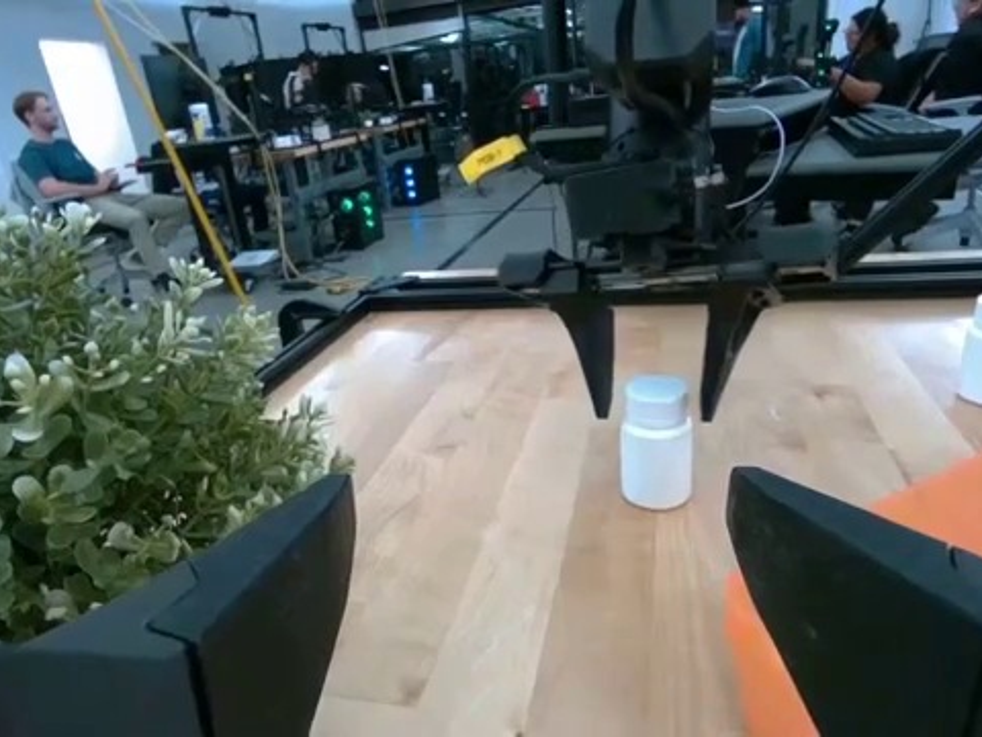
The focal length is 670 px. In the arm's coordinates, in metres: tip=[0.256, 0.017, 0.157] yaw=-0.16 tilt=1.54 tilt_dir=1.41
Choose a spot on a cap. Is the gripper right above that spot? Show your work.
Cap: pixel (655, 392)
Spot straight below the gripper: below the image
Offset right in the image ≈ 0.080 m
Offset up in the image ≈ 0.244 m
Image right, in the arm's axes = (cos(yaw), sin(yaw)) = (cos(-0.16), sin(-0.16)) = (0.987, -0.159)
Image up, in the arm's axes = (-sin(yaw), cos(yaw)) = (0.159, 0.987)
Move = offset right × image right + offset up × image up = 0.080 × (0.987, -0.159) + 0.244 × (0.159, 0.987) = (0.118, 0.228) m
New position = tip + move = (0.256, 0.017) + (0.118, 0.228) = (0.374, 0.245) m
Distance to move = √(0.118² + 0.228²) = 0.257 m
Lined up (within 0.02 m)? 0.257 ≥ 0.02, so no
